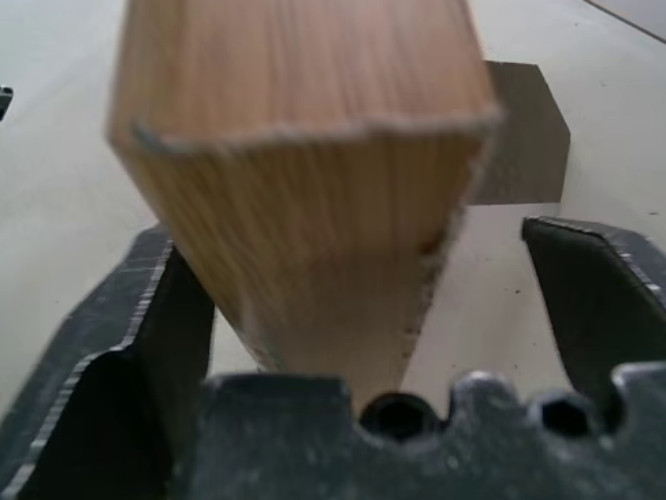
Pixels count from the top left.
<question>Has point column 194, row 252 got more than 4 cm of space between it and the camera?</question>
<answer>yes</answer>
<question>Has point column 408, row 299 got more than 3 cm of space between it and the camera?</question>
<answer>yes</answer>
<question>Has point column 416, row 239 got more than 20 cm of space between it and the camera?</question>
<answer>no</answer>
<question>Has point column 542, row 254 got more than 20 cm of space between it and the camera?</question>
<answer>no</answer>
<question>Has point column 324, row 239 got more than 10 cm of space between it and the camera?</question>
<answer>no</answer>
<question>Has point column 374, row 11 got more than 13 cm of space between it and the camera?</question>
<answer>no</answer>
